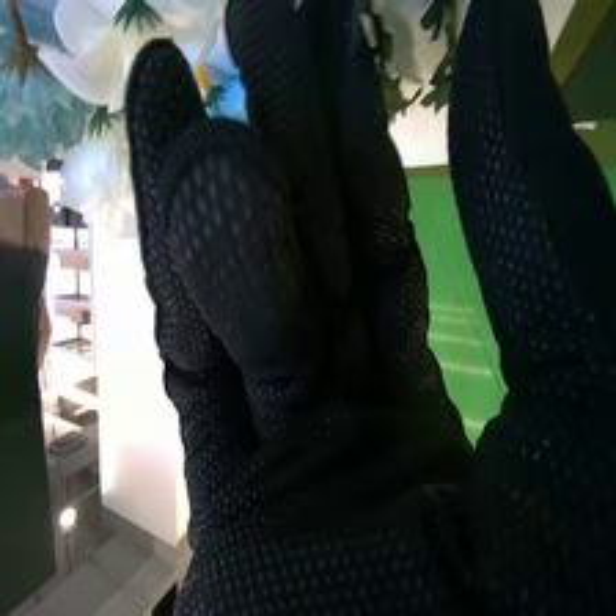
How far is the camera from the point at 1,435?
580mm

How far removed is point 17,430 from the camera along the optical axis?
60.1 centimetres

